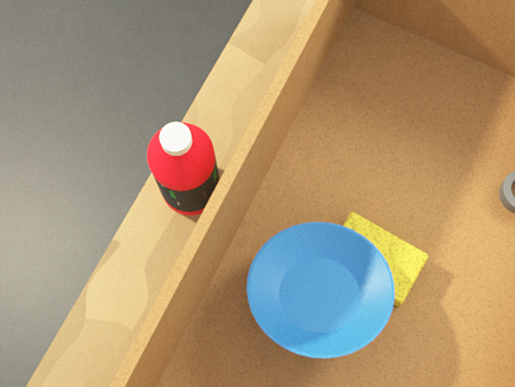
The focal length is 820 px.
Is the point at 232,205 set back farther from the camera than the point at 373,157? (Y/N)
=> N.
Is the bottle at 183,167 set back farther from the camera than the point at 485,96? (Y/N)
=> N.
Is the point at 452,380 set back farther from the camera than the point at 98,11? (Y/N)
=> N.
Taking 0.5 metres as the threshold, is the point at 434,334 beyond it from the camera? (Y/N)
=> Y.
Estimate the distance between the camera and the plate at 320,289. Give it in metres.
=> 0.863 metres, roughly.
What's the distance from my viewpoint to the point at 405,203 in metres?
=> Depth: 0.934 metres.
What distance separates the point at 485,96 from the plate at 320,289 in metres?
=> Around 0.317 metres.
